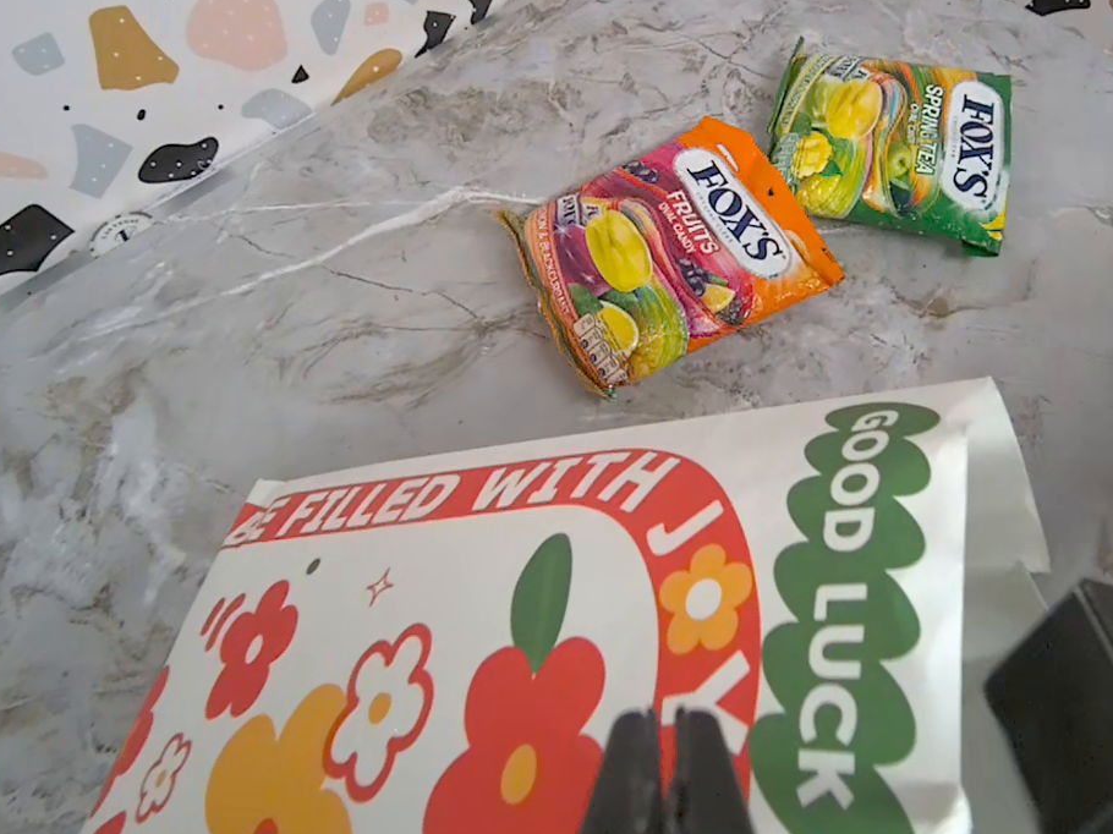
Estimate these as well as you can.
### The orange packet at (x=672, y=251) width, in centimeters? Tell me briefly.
For the orange packet at (x=672, y=251), the width is 16.1 cm.

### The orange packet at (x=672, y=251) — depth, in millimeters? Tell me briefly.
The camera is separated from the orange packet at (x=672, y=251) by 450 mm.

